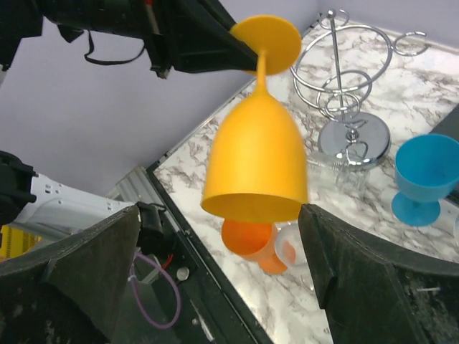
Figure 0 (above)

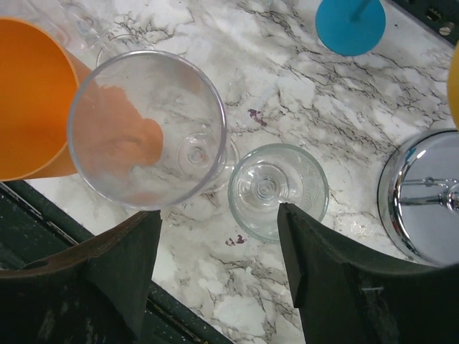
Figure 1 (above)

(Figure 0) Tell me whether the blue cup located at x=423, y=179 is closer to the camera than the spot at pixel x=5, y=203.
No
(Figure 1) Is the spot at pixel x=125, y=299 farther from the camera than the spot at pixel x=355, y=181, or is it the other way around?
spot at pixel x=355, y=181
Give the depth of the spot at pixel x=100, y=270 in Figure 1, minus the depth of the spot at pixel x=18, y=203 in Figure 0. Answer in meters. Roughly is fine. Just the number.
-0.30
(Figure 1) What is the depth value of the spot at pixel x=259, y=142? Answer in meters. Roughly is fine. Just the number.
0.30
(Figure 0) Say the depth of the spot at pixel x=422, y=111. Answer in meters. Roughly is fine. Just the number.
0.59
